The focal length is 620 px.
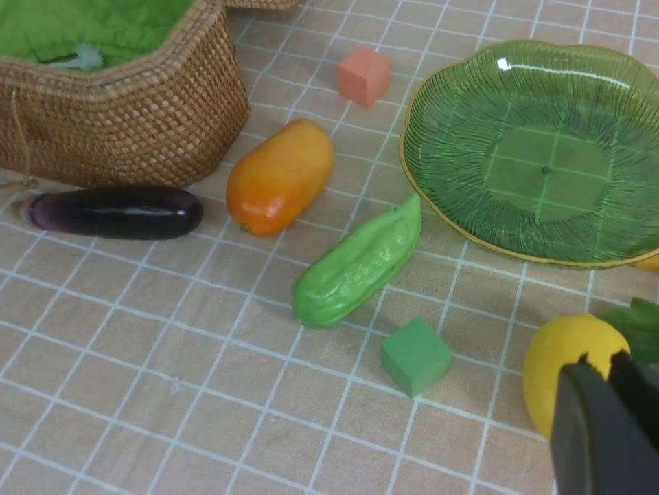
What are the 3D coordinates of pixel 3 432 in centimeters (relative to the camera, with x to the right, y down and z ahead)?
(-22.2, 12.6, 43.4)

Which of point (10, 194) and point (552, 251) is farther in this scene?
point (10, 194)

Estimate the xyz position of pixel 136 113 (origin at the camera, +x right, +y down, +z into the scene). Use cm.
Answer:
(-13.8, -9.6, 45.7)

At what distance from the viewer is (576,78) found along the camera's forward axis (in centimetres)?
55.6

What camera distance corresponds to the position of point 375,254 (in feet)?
1.45

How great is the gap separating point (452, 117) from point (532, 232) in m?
0.14

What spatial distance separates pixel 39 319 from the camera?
1.592 ft

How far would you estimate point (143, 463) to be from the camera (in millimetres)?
413

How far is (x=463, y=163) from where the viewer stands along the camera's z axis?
1.768 feet

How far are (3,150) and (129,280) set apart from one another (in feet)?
0.57

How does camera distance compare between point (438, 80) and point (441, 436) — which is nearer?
point (441, 436)

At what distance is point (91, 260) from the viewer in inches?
20.21

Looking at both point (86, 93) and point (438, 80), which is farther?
point (438, 80)

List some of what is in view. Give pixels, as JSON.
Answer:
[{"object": "lemon", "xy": [567, 357]}]

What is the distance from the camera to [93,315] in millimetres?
483

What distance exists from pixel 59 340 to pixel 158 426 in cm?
10.9

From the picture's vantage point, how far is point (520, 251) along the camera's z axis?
469mm

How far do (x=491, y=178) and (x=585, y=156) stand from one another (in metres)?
0.09
